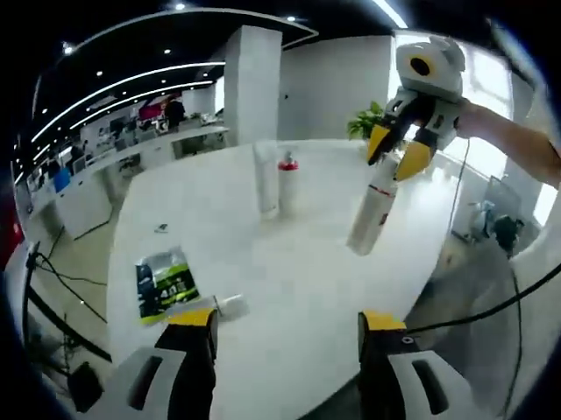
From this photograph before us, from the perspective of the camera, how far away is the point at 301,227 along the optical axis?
413mm

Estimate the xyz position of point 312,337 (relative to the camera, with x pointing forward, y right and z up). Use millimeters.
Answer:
(218, 31, -146)

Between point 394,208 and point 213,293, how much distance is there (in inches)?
21.48

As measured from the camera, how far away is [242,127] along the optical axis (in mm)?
2385

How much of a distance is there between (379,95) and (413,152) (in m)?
2.665

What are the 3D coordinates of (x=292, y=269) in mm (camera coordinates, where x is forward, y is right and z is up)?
(315, 6, -71)

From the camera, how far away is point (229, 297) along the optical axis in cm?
26.3

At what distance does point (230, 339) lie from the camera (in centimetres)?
20.8

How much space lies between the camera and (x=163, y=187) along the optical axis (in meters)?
0.582

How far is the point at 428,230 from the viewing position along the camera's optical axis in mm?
432

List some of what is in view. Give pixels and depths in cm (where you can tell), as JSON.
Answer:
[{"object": "small clear-capped bottle", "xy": [226, 305]}, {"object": "tall white bottle", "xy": [372, 210], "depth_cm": 17.7}, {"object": "dark green packet", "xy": [165, 283], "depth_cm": 26.3}, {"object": "red-collared bottle", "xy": [286, 184], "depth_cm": 38.6}, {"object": "white tube", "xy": [266, 178], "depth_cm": 34.9}, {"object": "tabletop", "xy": [289, 289], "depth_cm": 28.3}]

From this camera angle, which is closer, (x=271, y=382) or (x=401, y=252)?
(x=271, y=382)

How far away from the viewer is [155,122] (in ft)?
10.320

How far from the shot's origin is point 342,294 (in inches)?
10.86

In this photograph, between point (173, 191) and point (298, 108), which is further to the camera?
point (298, 108)

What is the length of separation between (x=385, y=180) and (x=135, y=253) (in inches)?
18.90

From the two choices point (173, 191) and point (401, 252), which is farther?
point (173, 191)

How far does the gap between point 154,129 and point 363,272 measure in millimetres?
4350
